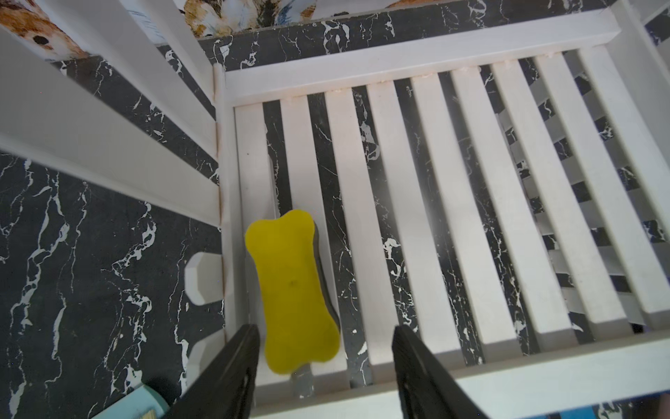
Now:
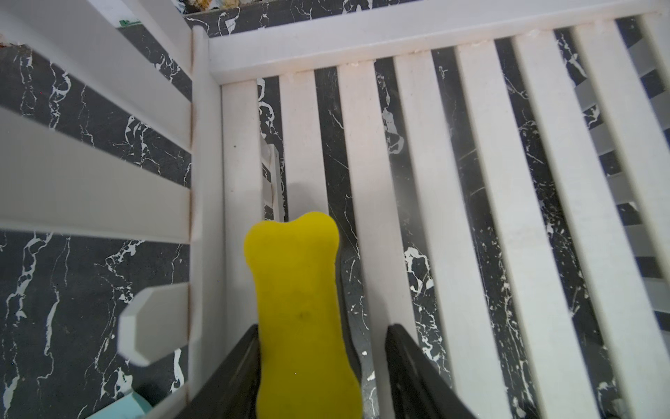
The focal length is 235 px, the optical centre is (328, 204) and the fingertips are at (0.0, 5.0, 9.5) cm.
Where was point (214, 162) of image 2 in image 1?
[233, 166]
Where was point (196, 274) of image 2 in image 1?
[227, 249]
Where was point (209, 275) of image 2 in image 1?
[235, 252]
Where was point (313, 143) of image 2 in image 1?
[309, 151]
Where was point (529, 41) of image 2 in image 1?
[462, 74]
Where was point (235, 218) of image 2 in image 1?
[250, 210]
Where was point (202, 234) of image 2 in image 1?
[230, 218]
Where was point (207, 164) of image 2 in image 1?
[229, 168]
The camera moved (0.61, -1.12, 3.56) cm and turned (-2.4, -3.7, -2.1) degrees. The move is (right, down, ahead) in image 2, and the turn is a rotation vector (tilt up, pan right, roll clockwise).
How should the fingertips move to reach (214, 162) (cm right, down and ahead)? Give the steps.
Same point in image 1: (233, 166)
Lens distortion: small
Without the rotation = (233, 166) rotated by (2.4, 3.7, 2.1) degrees = (251, 154)
Disparity in x = 251 − 214 = 37 px
Pixels from centre = 251 − 328 = -77 px
Depth = (focal length × move right − pixels from centre × move ahead) ÷ disparity = (235 × 0.61 − (-77) × 3.56) ÷ 37 = (143.35 − (-274.12)) ÷ 37 = 417.47 ÷ 37 = 11.3 cm
Right of the camera = (x − centre x) × depth ÷ focal length = (214 − 328) × 11.3 ÷ 235 = -5.5 cm
Down from the camera = (y − centre y) × depth ÷ focal length = (162 − 204) × 11.3 ÷ 235 = -2.0 cm
From the fingertips = (right, down, depth) − fingertips = (-5.5, -2.0, 11.3) − (0.0, 5.0, 9.5) = (-5.5, -7.0, 1.8) cm
Would the fingertips close on that exact spot? no
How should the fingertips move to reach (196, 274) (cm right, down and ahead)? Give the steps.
Same point in image 1: (227, 249)
Lens distortion: small
Without the rotation = (227, 249) rotated by (2.4, 3.7, 2.1) degrees = (244, 235)
Disparity in x = 244 − 196 = 48 px
Pixels from centre = 244 − 328 = -84 px
Depth = (focal length × move right − pixels from centre × move ahead) ÷ disparity = (235 × 0.61 − (-84) × 3.56) ÷ 48 = (143.35 − (-299.04)) ÷ 48 = 442.39 ÷ 48 = 9.2 cm
Right of the camera = (x − centre x) × depth ÷ focal length = (196 − 328) × 9.2 ÷ 235 = -5.2 cm
Down from the camera = (y − centre y) × depth ÷ focal length = (274 − 204) × 9.2 ÷ 235 = 2.7 cm
From the fingertips = (right, down, depth) − fingertips = (-5.2, 2.7, 9.2) − (0.0, 5.0, 9.5) = (-5.2, -2.3, -0.3) cm
Would the fingertips close on that exact spot? no
